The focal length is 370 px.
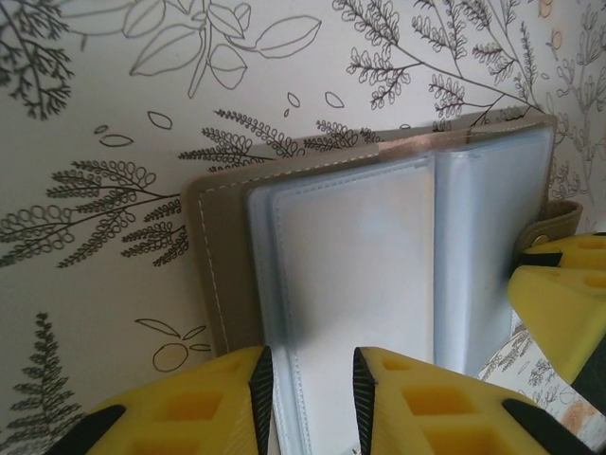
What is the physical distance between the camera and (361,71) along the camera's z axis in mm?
107

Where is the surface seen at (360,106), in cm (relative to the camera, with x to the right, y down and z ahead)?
(1.6, -3.6, 10.9)

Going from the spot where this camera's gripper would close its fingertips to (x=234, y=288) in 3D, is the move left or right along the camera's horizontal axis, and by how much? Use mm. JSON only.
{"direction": "left", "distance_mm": 20}

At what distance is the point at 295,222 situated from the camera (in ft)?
0.310

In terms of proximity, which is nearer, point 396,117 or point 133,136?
point 133,136

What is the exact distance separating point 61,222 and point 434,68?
11.6cm

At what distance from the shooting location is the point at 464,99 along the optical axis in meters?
0.133

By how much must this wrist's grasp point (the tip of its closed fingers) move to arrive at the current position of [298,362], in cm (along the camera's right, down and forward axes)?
(-0.4, 0.4, 1.1)

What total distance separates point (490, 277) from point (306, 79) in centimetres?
10.6

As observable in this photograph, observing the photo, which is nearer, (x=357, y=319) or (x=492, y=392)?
(x=492, y=392)

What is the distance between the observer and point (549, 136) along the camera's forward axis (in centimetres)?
15.3

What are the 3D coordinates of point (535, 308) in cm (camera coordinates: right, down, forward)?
(8.6, 3.0, 13.8)

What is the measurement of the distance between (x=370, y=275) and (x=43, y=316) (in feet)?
0.273

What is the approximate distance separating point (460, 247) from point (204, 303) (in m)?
0.089

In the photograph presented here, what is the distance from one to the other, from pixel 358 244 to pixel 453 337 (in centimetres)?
6.5

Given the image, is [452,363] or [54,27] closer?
[54,27]

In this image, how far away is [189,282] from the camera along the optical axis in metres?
0.092

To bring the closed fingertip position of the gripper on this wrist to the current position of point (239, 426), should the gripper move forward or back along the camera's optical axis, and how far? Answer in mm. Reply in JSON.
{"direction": "back", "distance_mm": 35}

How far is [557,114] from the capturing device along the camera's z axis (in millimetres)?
168

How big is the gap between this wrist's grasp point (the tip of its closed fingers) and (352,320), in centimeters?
2.3

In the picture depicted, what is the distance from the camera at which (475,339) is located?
146 millimetres

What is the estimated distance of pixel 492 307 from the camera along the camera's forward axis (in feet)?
0.502

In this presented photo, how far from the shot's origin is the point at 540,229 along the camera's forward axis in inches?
6.24

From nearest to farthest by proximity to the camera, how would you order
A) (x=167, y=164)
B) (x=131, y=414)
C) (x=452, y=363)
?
1. (x=131, y=414)
2. (x=167, y=164)
3. (x=452, y=363)

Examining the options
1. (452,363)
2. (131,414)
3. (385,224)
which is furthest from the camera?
(452,363)

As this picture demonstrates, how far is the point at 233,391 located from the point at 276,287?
0.032 meters

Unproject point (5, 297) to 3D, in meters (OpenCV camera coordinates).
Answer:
(-0.060, 0.014, 0.073)
